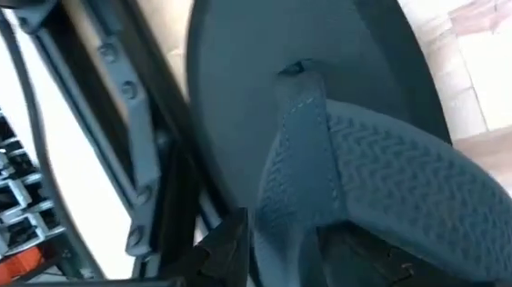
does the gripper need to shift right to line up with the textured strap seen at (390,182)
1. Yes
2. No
1
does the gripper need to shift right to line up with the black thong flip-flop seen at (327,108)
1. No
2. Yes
2
